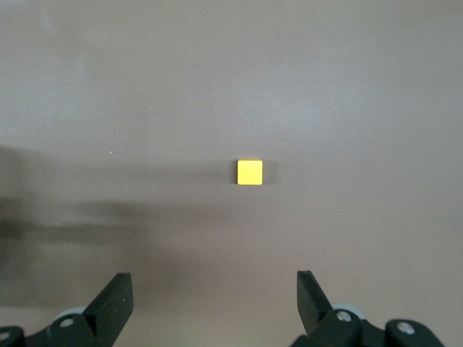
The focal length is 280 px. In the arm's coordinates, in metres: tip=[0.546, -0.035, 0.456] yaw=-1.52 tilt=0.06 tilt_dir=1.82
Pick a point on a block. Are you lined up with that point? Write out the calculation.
Block: at (251, 173)
Spot straight below the gripper: (238, 177)
Error right in the image ≈ 0.025 m
Error up in the image ≈ 0.009 m
Image right, in the arm's axes = (cos(yaw), sin(yaw)) = (cos(-1.52), sin(-1.52)) = (0.051, -0.999)
Image up, in the arm's axes = (-sin(yaw), cos(yaw)) = (0.999, 0.051)
Move = error right × image right + error up × image up = 0.025 × (0.051, -0.999) + 0.009 × (0.999, 0.051) = (0.010, -0.025) m
New position = tip + move = (0.546, -0.035) + (0.010, -0.025) = (0.556, -0.060) m
Length of the move = √(0.010² + (-0.025)²) = 0.027 m
Lined up (within 0.02 m)? 0.027 ≥ 0.02, so no
